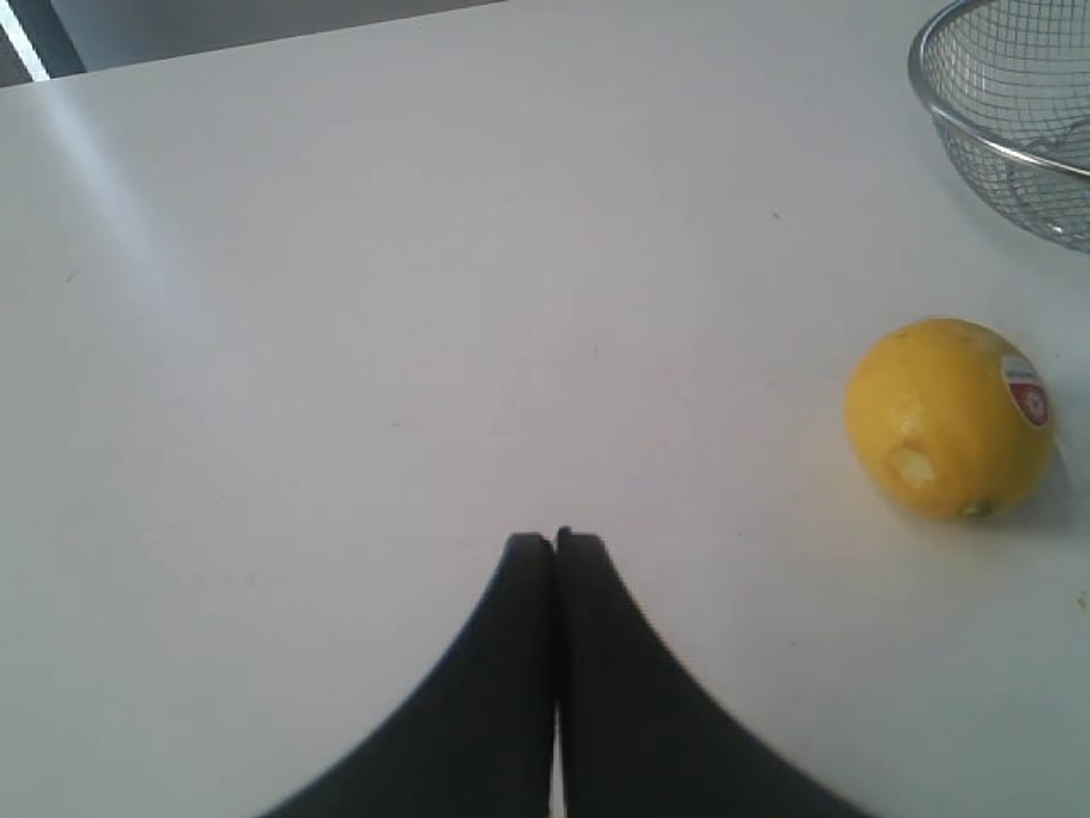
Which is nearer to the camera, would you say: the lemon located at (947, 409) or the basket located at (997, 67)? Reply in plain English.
Looks like the lemon.
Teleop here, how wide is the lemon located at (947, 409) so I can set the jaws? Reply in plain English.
Close to 6.1 cm.
